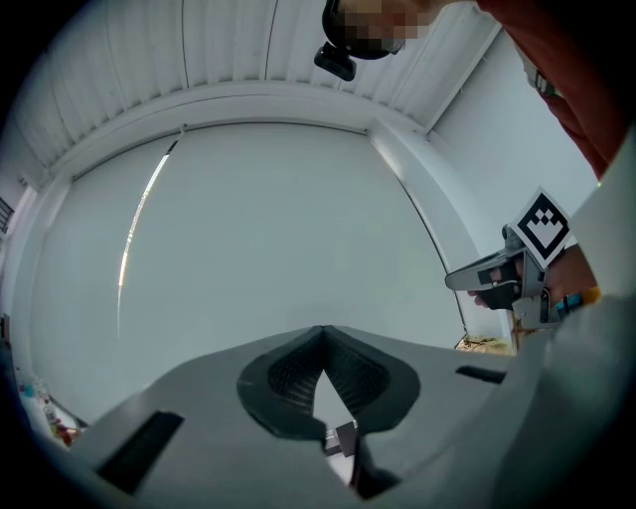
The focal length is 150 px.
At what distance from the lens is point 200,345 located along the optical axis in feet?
1.272

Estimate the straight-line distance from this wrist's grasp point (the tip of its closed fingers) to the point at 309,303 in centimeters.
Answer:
46.1

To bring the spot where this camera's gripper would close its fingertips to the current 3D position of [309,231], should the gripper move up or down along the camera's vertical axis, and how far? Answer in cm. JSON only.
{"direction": "up", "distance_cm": 14.9}

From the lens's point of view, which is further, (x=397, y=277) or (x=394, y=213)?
(x=394, y=213)

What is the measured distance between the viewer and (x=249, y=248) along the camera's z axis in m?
0.578

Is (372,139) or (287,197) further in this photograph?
(372,139)

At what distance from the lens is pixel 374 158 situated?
1159mm

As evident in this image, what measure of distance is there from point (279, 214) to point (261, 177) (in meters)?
0.280

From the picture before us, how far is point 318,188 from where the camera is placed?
2.655 feet

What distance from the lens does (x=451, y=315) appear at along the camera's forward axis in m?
0.692

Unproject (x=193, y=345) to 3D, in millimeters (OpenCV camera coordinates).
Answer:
(-439, 327, 380)

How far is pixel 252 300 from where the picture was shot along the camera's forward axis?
0.501 metres

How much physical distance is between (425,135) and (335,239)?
7.663 feet

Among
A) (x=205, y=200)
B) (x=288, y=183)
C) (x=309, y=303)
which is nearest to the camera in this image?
(x=309, y=303)

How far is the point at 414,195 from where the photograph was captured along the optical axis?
1.031 meters

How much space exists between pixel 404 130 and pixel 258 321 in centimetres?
222.4

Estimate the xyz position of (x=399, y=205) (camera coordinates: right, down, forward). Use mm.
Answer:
(567, -330, 954)

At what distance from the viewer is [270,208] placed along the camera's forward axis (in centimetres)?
68.0

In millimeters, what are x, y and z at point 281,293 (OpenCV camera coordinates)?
(-139, 155, 538)

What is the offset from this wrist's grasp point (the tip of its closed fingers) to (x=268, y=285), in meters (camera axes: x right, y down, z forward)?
(-0.196, 0.073, 0.427)

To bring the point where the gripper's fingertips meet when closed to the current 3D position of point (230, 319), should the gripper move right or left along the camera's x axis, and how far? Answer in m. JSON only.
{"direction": "left", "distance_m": 0.320}

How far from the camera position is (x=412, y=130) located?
4.826ft

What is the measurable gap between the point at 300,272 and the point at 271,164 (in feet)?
2.263

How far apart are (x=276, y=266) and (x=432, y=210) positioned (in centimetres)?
110.6

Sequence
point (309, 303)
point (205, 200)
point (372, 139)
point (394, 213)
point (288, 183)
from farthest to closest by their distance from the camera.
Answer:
point (372, 139) > point (394, 213) > point (288, 183) > point (205, 200) > point (309, 303)

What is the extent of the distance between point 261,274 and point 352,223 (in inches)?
19.91
